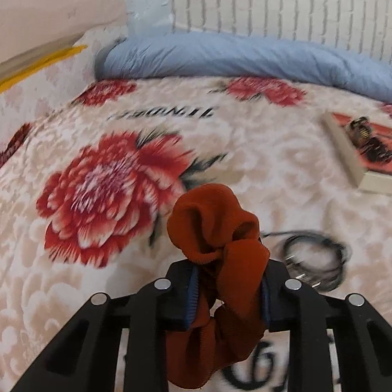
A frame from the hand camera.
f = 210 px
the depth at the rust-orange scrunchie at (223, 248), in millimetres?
89

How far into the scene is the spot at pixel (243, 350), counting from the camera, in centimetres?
8.4

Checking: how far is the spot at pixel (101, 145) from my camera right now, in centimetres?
37.4

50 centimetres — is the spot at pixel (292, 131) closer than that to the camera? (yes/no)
yes

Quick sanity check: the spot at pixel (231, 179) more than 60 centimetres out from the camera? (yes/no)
no

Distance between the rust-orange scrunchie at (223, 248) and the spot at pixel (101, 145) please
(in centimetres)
36.6

